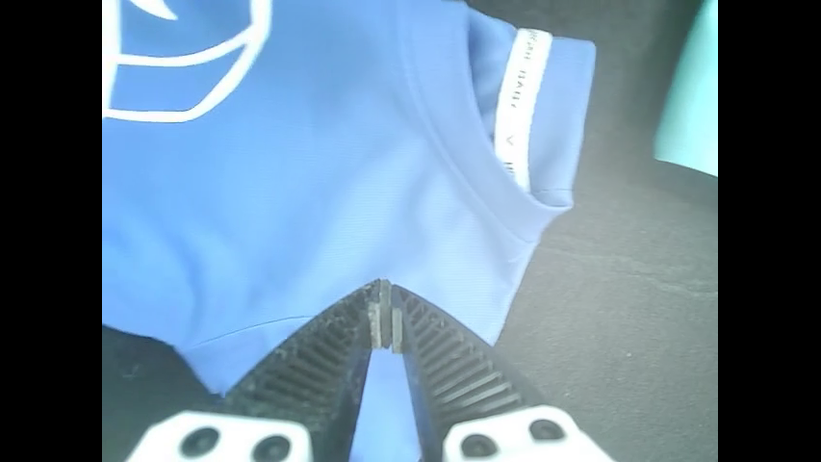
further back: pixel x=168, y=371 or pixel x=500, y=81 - Pixel x=168, y=371
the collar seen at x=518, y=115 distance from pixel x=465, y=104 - 1.9cm
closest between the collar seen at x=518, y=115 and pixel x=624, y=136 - The collar seen at x=518, y=115
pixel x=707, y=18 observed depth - 14.9cm
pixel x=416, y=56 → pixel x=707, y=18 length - 10.1cm
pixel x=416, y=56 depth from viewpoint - 15.2cm
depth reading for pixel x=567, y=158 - 15.5cm
